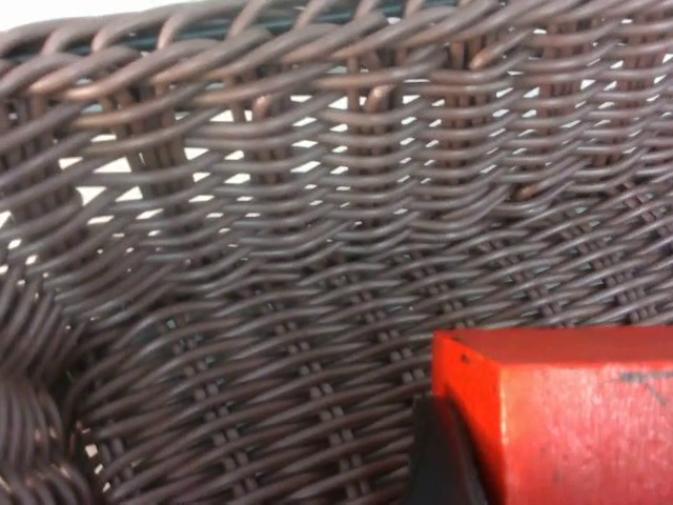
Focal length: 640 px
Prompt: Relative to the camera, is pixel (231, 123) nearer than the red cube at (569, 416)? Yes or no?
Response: No

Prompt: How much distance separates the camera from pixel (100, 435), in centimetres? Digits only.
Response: 13.8

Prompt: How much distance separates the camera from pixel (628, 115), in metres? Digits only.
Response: 0.167

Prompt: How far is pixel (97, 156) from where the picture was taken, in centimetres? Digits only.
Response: 12.0

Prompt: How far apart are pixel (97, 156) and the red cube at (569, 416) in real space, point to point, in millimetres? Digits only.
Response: 92

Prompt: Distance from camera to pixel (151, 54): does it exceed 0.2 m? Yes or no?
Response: No

